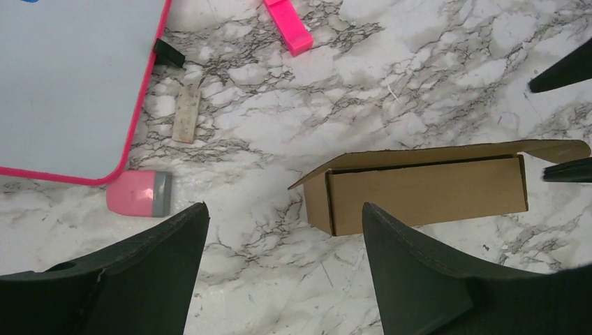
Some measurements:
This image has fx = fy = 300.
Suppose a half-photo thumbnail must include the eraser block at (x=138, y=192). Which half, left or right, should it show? Left
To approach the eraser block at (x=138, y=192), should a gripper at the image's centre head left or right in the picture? Left
